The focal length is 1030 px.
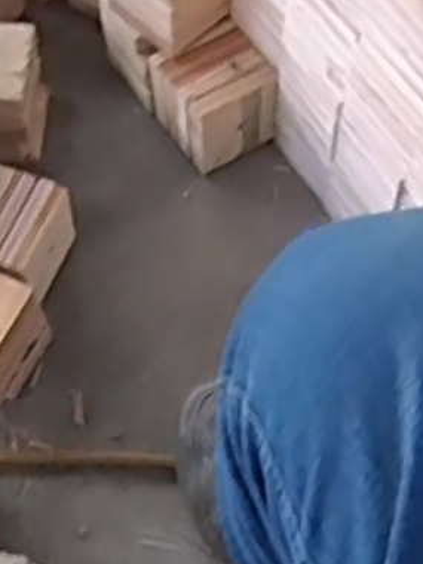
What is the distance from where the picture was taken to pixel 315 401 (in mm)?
382

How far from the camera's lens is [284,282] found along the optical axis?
1.356 feet

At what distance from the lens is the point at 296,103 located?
3.173 ft

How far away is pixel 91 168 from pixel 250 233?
17.8 cm

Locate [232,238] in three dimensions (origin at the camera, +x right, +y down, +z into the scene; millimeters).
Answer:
(20, -41, 1000)

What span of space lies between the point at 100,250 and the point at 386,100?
0.321 metres

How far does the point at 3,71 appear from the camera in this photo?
39.11 inches

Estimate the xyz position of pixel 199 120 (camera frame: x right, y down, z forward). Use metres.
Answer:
(-0.011, -0.150, 0.980)

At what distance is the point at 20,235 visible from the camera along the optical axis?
90.9cm

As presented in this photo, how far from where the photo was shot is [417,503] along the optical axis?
0.350 metres

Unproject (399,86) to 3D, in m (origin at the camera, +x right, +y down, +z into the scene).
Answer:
(0.145, -0.149, 0.806)

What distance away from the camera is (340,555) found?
0.373 metres

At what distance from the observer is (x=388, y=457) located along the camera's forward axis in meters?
0.363

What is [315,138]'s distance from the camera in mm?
964
